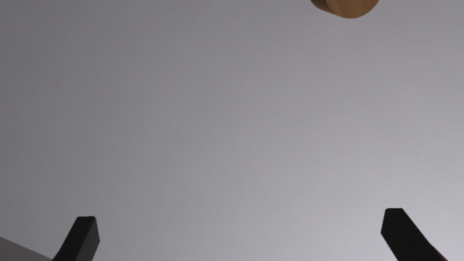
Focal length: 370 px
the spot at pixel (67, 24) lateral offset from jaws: 0.154 m left
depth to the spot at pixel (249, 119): 0.413 m
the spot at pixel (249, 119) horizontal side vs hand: right
